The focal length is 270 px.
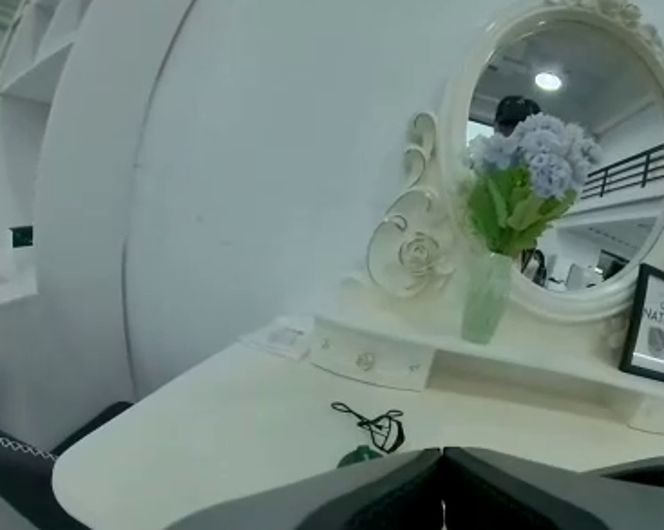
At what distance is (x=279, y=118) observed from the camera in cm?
55.2

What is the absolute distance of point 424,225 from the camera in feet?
1.422

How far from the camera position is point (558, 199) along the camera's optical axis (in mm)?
241

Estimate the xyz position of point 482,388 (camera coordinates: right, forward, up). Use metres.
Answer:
(0.234, 0.363, -0.198)

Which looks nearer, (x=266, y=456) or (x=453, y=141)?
(x=266, y=456)

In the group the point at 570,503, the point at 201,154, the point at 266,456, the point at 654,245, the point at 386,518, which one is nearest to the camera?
the point at 570,503

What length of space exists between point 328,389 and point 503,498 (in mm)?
307

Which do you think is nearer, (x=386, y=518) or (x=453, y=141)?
(x=386, y=518)

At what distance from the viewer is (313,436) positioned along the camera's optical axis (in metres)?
0.247

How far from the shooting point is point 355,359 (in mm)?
355

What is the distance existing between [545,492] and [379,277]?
41.8 centimetres

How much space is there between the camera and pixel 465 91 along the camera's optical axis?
1.272 ft

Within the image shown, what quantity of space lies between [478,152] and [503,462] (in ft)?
1.081

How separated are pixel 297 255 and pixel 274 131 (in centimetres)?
25.1

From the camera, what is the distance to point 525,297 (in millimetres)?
367

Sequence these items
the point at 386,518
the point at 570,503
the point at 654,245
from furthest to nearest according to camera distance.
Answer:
the point at 654,245 > the point at 386,518 > the point at 570,503

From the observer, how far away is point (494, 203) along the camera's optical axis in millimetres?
294

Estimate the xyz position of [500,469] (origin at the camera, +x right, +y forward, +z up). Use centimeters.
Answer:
(5.0, 6.0, -6.6)

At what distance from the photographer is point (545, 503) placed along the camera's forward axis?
3.7 cm

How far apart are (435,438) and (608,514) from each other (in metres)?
0.260

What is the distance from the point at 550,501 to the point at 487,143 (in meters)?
0.341

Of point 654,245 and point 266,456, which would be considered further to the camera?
point 654,245

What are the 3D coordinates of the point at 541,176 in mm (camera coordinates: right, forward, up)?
(185, 205, 94)
